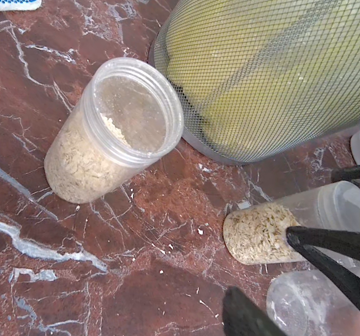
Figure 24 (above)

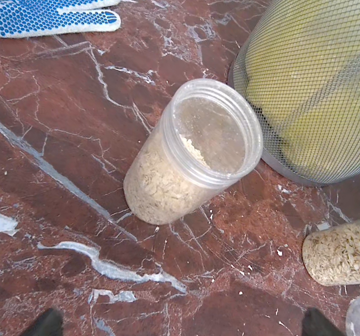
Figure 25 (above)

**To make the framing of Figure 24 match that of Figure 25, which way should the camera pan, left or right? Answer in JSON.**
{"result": "left"}

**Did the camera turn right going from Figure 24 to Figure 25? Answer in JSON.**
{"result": "no"}

